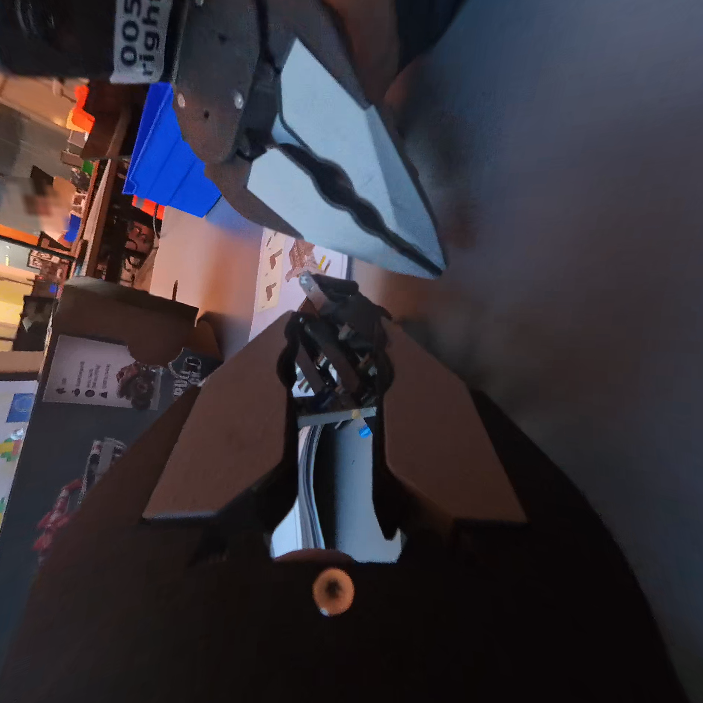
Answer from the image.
Q: Please report the distance between the lens and the spot at pixel (82, 195). In cm, please.
A: Looks like 384.9 cm.
Q: Estimate the true distance between the spot at pixel (649, 244) and the spot at pixel (82, 195). In cm, please.
A: Estimated: 521.2 cm.
Q: Estimate the real-world distance between the spot at pixel (255, 116) and the spot at pixel (537, 238). In cm, please.
A: It's about 13.5 cm.
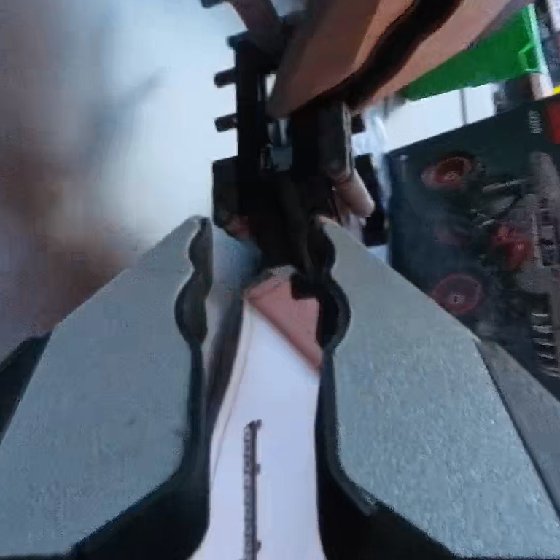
Q: Please report the distance between the lens and the spot at pixel (62, 108). In cm, please.
A: Looks like 17.5 cm.
Q: Estimate the true distance between the spot at pixel (399, 267) and the spot at pixel (62, 108). In cm, please.
A: Estimated: 25.4 cm.
Q: Estimate the real-world distance between the spot at pixel (373, 516) and the spot at pixel (468, 413). In cm, please.
A: It's about 2.2 cm.
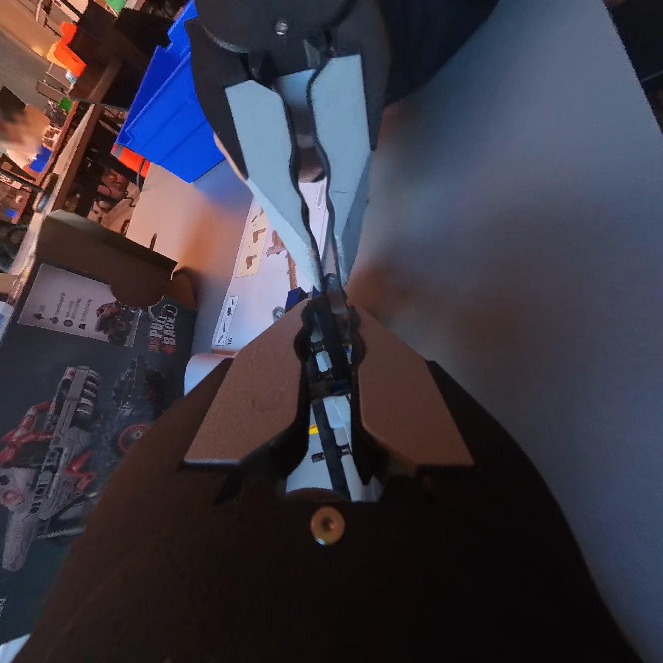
Q: Please report the distance between the lens and the spot at pixel (651, 242). In cm, please.
A: Looks like 12.4 cm.
Q: Estimate the true distance between the spot at pixel (286, 381) and the spot at pixel (632, 198). In cm, please.
A: Estimated: 18.2 cm.
Q: Estimate the real-world distance between the spot at pixel (651, 242) and the spot at pixel (281, 443). In cm, please.
A: It's about 17.8 cm.
